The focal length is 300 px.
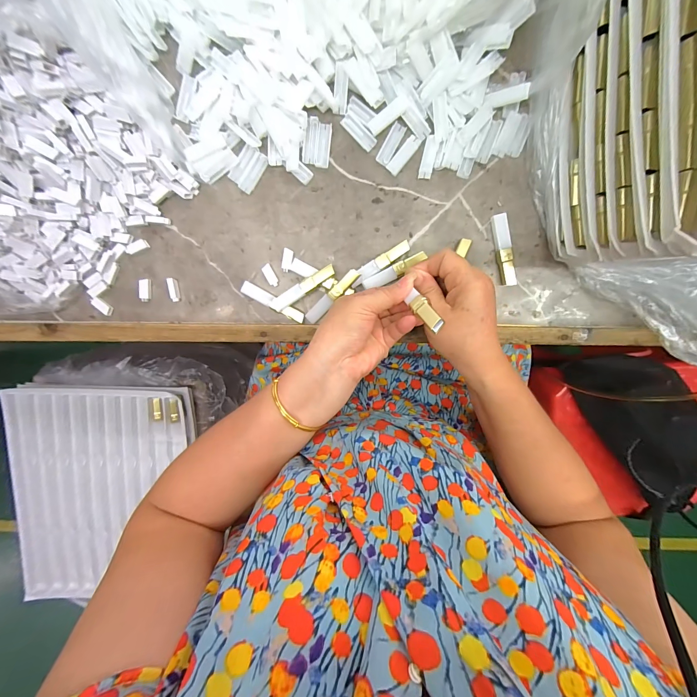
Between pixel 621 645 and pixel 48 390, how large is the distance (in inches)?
31.17

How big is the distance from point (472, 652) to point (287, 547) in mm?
105

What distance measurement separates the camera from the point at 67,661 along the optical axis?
0.175 m

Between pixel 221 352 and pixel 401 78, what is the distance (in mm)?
567

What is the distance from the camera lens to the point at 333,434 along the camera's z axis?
284mm

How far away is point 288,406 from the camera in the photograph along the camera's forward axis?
0.841 feet

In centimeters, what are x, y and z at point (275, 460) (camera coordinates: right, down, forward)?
(-6.6, 10.0, 27.1)

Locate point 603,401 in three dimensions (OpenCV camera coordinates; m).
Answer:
(0.411, 0.086, 0.490)

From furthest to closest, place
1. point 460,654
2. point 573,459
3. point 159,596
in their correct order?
point 573,459 → point 159,596 → point 460,654

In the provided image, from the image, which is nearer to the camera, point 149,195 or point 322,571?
point 322,571

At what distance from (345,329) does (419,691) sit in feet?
0.674

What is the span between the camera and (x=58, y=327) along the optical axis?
331 millimetres

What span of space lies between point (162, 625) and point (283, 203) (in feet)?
1.175

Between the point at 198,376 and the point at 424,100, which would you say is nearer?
the point at 424,100

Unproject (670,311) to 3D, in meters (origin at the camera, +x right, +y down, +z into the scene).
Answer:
(0.316, -0.036, 0.297)

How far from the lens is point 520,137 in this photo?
30.9 centimetres

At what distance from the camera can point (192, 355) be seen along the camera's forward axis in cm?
61.2

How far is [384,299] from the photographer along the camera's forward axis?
0.851ft

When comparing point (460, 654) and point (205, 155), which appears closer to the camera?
point (460, 654)

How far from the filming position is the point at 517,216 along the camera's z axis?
326mm

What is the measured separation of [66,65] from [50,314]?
24.7 cm

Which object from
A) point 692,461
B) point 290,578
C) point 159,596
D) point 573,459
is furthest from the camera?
point 692,461

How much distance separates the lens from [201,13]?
0.291 meters
